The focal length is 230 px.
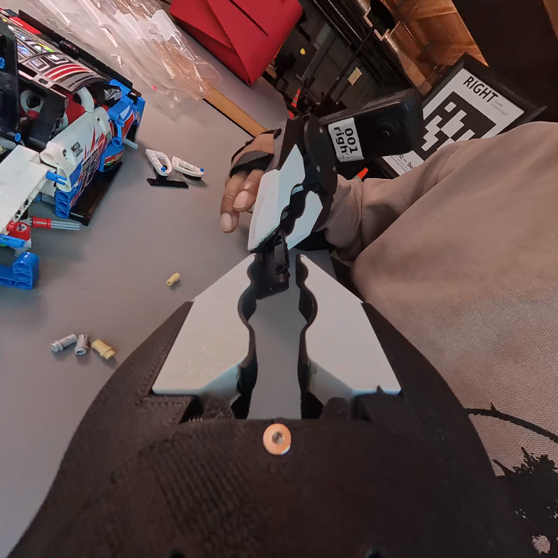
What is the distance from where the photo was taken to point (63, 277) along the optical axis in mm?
147

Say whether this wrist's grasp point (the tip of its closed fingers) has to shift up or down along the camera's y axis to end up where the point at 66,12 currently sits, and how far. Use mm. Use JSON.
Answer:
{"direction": "up", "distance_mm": 345}

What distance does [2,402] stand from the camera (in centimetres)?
10.3

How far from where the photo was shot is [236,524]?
0.129 ft

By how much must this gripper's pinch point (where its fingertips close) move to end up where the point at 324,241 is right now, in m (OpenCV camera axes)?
(0.081, -0.051, 0.259)

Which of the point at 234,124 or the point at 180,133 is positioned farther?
the point at 234,124

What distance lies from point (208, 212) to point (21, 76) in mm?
165

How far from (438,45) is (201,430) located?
6991 millimetres

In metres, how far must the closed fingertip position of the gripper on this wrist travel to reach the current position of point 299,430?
0.112

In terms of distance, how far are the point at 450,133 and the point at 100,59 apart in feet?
2.608

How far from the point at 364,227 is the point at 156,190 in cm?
31.8

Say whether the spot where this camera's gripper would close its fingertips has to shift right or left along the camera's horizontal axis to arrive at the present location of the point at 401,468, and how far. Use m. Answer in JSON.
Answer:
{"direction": "right", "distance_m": 0.024}

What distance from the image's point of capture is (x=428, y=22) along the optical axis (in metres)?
4.211

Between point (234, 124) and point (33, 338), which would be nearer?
point (33, 338)

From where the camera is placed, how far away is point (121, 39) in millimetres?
352

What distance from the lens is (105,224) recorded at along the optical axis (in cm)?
18.8

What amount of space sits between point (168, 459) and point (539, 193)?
33.9cm

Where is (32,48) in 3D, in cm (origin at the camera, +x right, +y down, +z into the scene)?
(-16.0, -15.0, 15.2)

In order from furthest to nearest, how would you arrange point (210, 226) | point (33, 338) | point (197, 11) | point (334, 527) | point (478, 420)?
point (197, 11) > point (210, 226) > point (478, 420) > point (33, 338) > point (334, 527)

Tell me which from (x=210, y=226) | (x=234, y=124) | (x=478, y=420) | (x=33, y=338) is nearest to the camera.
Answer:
(x=33, y=338)

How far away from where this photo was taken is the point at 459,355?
20.5 centimetres

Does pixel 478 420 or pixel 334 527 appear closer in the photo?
pixel 334 527

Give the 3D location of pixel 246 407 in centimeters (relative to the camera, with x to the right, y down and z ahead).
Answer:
(-2.3, 9.1, 16.5)

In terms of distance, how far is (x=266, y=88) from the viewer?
1143mm

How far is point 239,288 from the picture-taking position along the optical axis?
4.04 inches

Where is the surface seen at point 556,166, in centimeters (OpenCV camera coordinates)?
(26.6, -10.8, 22.5)

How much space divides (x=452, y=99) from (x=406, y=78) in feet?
19.890
